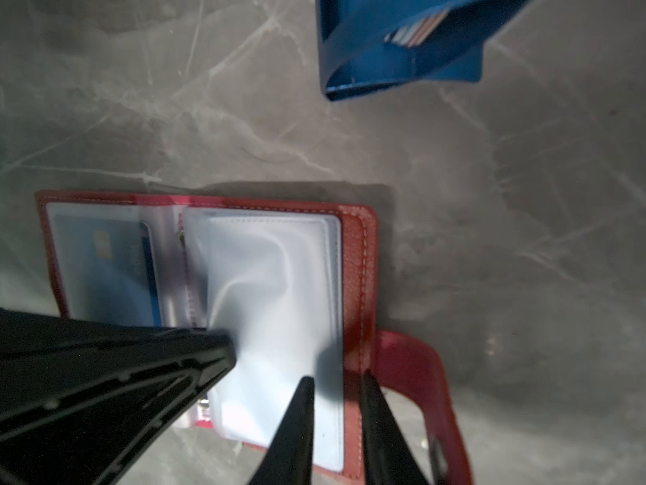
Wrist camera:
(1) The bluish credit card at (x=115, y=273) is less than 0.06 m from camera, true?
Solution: no
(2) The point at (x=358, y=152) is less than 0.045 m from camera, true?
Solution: no
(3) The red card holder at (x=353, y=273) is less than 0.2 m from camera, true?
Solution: yes
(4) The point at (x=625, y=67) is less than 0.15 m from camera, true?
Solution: yes
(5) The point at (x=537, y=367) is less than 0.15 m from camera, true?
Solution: yes
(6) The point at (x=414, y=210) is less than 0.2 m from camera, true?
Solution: yes
